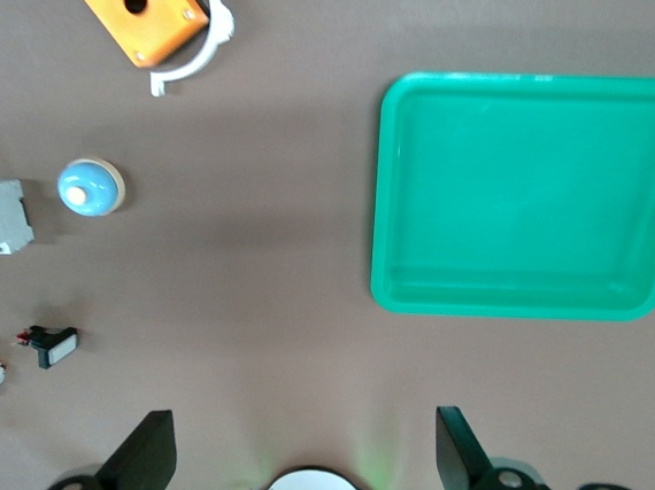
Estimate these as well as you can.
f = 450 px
Please tell me the depth of the spot at x=175, y=308 as seen from the camera. (in centimetres) Round it. Digits only. Answer: 57
In terms of depth, which comes first from the camera: the spot at x=151, y=234 or the spot at x=352, y=105? Answer: spot at x=352, y=105
Identify the one closer to the camera: the spot at x=454, y=49 or the spot at x=229, y=449. Answer: spot at x=454, y=49
Is the spot at x=467, y=39 set back farther from the camera than the spot at x=333, y=437? Reply YES or NO. Answer: NO
What's the length of the vector from the spot at x=229, y=449 to the spot at x=454, y=49, in centimetres? Round it. Digits only. Answer: 61
